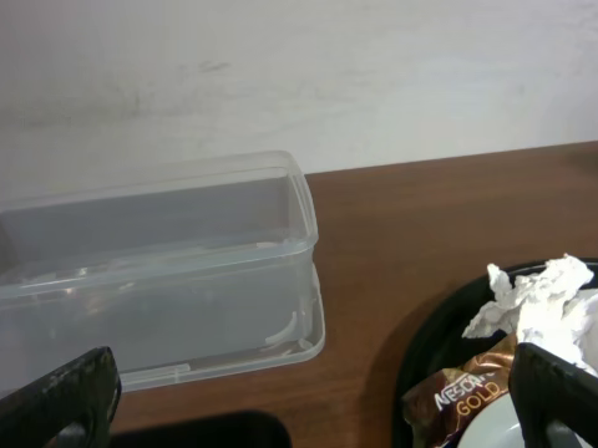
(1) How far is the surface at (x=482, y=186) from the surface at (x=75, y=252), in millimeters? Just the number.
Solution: 519
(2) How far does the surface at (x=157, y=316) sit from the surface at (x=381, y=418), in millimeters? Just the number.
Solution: 170
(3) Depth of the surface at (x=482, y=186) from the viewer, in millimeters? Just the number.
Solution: 550
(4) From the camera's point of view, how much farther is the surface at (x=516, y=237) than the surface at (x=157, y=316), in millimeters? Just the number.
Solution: 146
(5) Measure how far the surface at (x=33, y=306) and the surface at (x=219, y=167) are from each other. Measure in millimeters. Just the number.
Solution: 221
